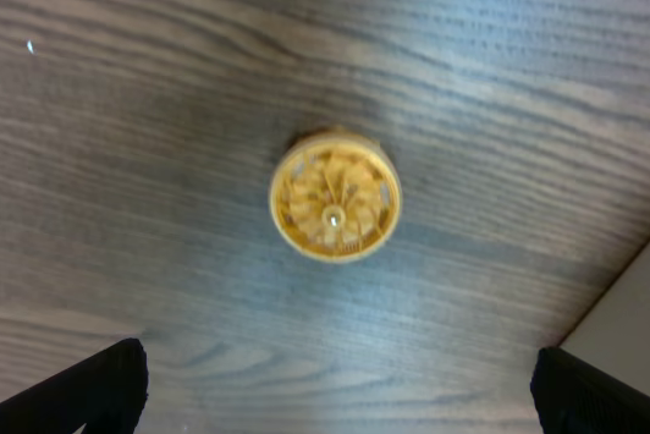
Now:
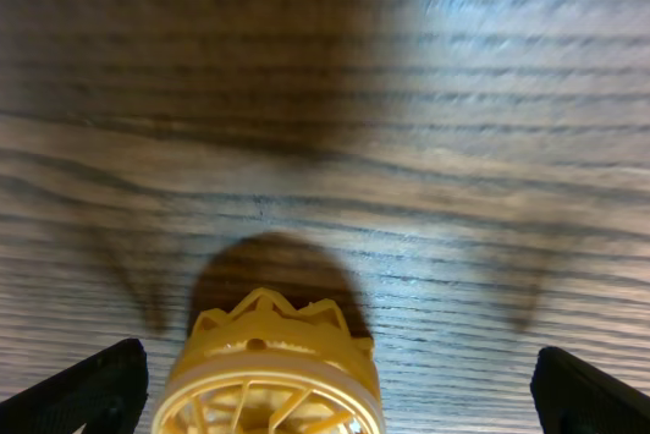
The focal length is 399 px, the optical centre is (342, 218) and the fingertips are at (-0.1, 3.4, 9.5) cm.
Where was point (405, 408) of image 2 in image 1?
[407, 237]
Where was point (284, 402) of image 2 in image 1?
[348, 168]
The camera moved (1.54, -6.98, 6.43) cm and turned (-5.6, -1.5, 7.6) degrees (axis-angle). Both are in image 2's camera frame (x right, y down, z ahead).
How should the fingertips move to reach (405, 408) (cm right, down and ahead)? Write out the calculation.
In image 1: (407, 237)
Lens distortion: small
With the camera's turn undone = (407, 237) rotated by (5.6, 1.5, -7.6) degrees = (417, 189)
Parallax in y = 189 - 408 = -219 px
Pixels from centre = 189 - 218 = -29 px
Depth = (focal length × move down - pixels from centre × move ahead) / parallax = (399 × (-6.98) - (-29) × 6.43) / (-219) = (-2785.02 - (-186.47)) / (-219) = -2598.55 / (-219) = 11.9 cm
Right of the camera = (x - centre x) × depth / focal length = (405 - 342) × 11.9 / 399 = 1.9 cm
Down from the camera = (y - centre y) × depth / focal length = (408 - 218) × 11.9 / 399 = 5.7 cm
Offset = (right, down, depth) - fingertips = (1.9, 5.7, 11.9) - (-0.1, 3.4, 9.5) = (2.0, 2.3, 2.4) cm
Between the fingers? no
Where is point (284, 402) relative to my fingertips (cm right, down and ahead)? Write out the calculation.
In image 1: (348, 168)
Lens distortion: small
With the camera's turn undone = (348, 168) rotated by (5.6, 1.5, -7.6) degrees = (349, 127)
Parallax in y = 127 - 402 = -275 px
Pixels from centre = 127 - 218 = -91 px
Depth = (focal length × move down - pixels from centre × move ahead) / parallax = (399 × (-6.98) - (-91) × 6.43) / (-275) = (-2785.02 - (-585.13)) / (-275) = -2199.89 / (-275) = 8.0 cm
Right of the camera = (x - centre x) × depth / focal length = (284 - 342) × 8.0 / 399 = -1.2 cm
Down from the camera = (y - centre y) × depth / focal length = (402 - 218) × 8.0 / 399 = 3.7 cm
Offset = (right, down, depth) - fingertips = (-1.2, 3.7, 8.0) - (-0.1, 3.4, 9.5) = (-1.1, 0.3, -1.5) cm
Between the fingers? yes
